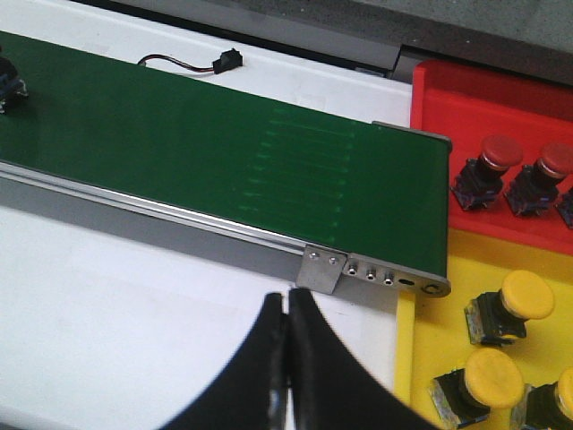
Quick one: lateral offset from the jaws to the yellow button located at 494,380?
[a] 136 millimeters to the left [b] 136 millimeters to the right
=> [b]
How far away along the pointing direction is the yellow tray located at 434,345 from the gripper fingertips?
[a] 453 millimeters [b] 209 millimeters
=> [b]
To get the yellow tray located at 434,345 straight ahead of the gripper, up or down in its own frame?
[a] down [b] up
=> [a]
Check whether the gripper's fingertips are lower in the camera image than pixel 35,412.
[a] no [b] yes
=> [a]
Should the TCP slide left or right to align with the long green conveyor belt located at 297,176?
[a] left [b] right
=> [b]
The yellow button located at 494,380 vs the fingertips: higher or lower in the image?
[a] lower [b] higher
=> [a]
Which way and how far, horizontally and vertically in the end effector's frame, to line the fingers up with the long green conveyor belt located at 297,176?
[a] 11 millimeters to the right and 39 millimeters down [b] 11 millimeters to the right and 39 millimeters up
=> [a]
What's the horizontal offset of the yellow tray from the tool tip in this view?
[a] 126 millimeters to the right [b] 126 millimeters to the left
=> [a]
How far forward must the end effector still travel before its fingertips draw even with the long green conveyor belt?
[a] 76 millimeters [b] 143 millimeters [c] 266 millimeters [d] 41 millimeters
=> [c]
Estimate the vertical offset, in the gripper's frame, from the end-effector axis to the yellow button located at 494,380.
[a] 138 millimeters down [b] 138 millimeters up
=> [a]
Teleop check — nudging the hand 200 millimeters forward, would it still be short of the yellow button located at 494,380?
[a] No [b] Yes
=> [a]
